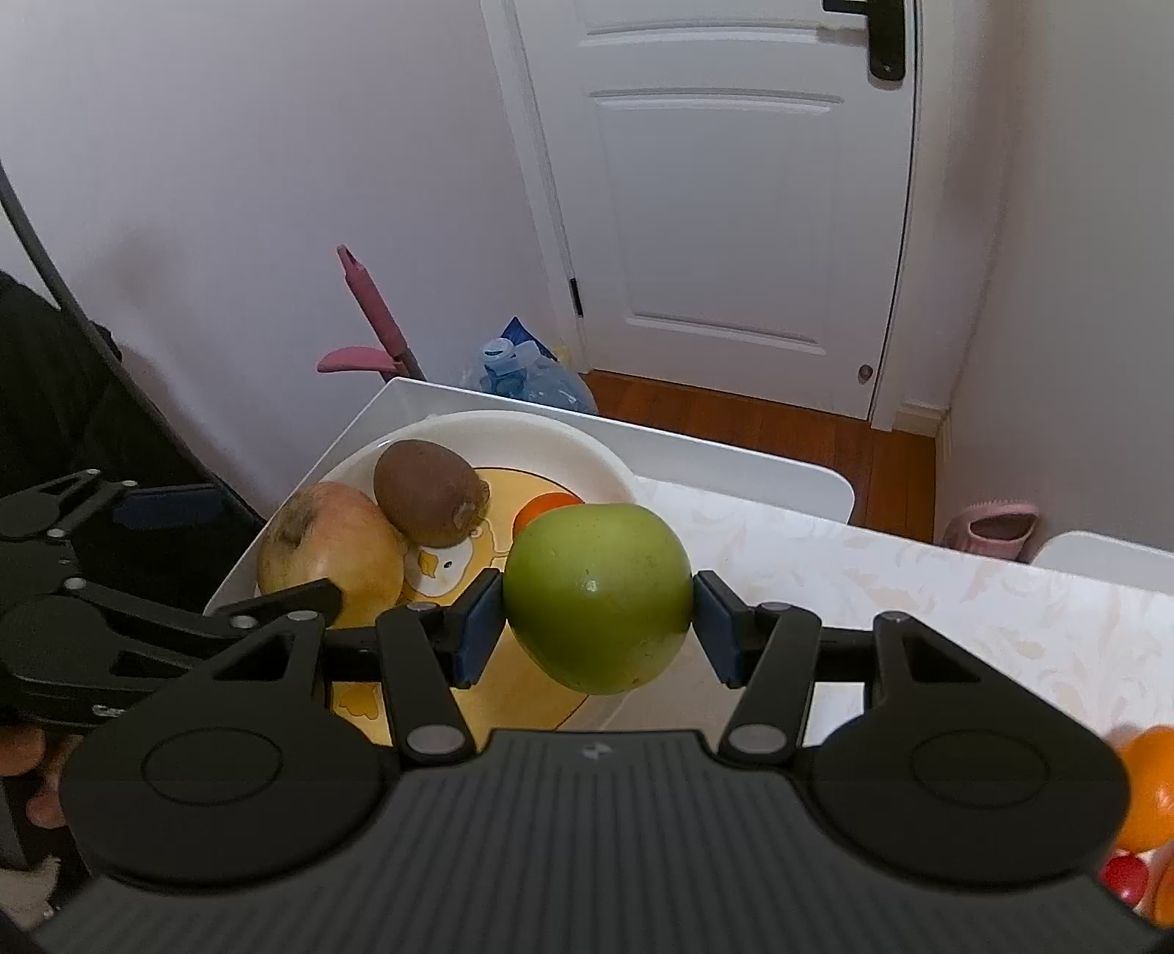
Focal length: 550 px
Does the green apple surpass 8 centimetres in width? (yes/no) No
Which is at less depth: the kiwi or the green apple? The green apple
